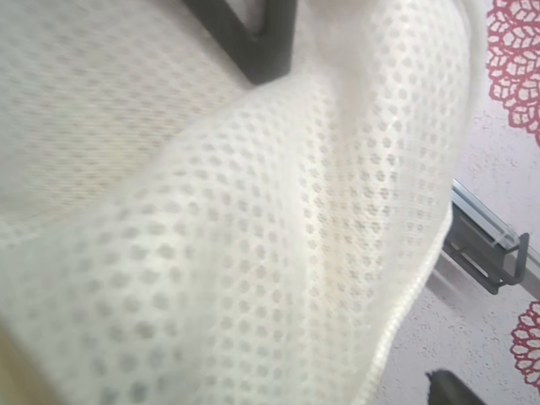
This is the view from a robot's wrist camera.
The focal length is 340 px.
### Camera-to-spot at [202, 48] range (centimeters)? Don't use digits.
Eleven centimetres

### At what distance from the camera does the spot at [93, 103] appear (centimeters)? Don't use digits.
Twelve centimetres

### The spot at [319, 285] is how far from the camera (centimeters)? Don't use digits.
Eleven centimetres

